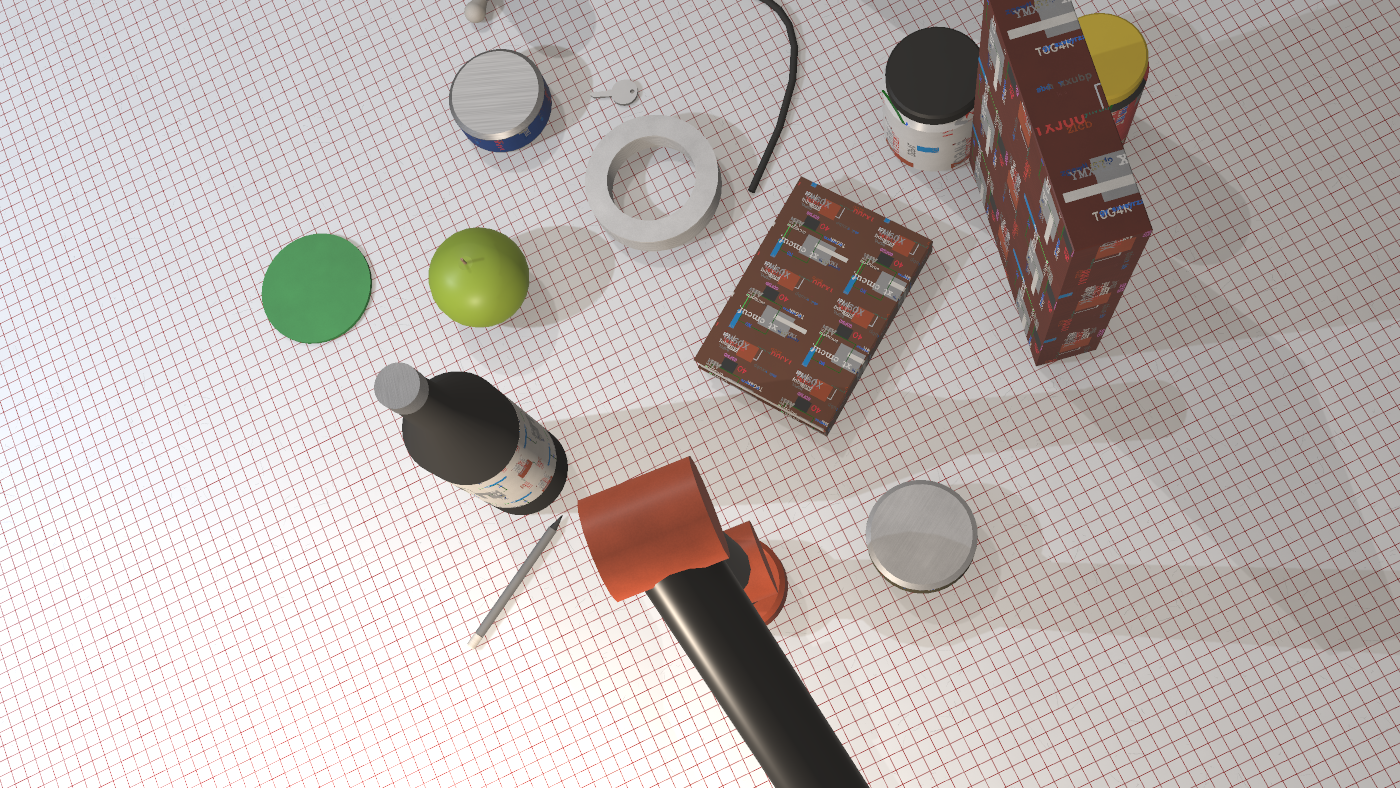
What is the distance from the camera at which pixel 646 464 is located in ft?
3.856

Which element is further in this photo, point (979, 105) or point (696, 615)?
point (979, 105)

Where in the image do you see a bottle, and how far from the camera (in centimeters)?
[475, 438], 98.2 centimeters

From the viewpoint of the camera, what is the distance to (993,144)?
1.051 m

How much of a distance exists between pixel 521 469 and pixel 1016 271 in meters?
0.409

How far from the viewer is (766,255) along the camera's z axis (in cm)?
117.4

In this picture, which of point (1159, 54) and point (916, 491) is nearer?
point (916, 491)

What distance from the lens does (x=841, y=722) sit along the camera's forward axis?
110.6 centimetres

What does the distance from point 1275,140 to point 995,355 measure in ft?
0.941

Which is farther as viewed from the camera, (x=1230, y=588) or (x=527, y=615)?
(x=527, y=615)

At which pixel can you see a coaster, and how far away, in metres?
[316, 288], 1.250 metres

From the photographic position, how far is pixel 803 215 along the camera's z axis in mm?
1178

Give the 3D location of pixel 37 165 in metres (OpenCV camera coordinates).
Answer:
(-0.611, -0.211, 1.323)

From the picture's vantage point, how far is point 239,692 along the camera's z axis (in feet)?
3.876

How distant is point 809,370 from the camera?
114.7 cm

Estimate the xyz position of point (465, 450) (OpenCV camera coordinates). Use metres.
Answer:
(-0.161, 0.039, 0.982)

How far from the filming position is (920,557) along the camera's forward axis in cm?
109.1

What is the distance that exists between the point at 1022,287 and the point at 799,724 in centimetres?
47.5

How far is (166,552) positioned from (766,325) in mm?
545
